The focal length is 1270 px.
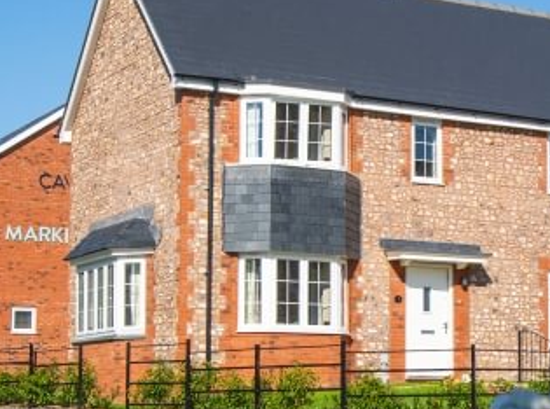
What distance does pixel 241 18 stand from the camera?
28601mm

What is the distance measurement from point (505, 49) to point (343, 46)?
4.92 metres

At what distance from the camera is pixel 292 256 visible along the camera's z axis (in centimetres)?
2565

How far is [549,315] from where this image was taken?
92.7 ft

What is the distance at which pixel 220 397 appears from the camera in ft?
74.9

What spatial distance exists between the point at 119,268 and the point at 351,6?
352 inches

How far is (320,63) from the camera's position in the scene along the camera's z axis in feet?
91.2

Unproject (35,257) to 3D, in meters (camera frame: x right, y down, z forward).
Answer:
(-6.71, 1.52, 36.36)

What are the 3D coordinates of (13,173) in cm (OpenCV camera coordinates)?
(-724, -82, 3602)

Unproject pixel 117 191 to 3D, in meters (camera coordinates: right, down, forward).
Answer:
(-3.52, -0.28, 29.01)

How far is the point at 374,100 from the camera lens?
27.1m

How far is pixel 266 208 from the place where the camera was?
2541 cm

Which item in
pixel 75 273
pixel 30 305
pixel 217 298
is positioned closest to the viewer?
pixel 217 298

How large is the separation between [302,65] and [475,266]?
5.76m

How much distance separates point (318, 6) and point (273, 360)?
949 centimetres

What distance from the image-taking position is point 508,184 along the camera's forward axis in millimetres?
28381

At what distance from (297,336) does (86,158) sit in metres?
8.49

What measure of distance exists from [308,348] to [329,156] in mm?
4146

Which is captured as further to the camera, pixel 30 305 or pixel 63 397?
pixel 30 305

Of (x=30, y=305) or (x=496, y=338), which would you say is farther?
(x=30, y=305)

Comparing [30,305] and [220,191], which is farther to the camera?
[30,305]

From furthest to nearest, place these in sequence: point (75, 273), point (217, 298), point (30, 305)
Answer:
1. point (30, 305)
2. point (75, 273)
3. point (217, 298)

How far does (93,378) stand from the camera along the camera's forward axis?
2746 centimetres
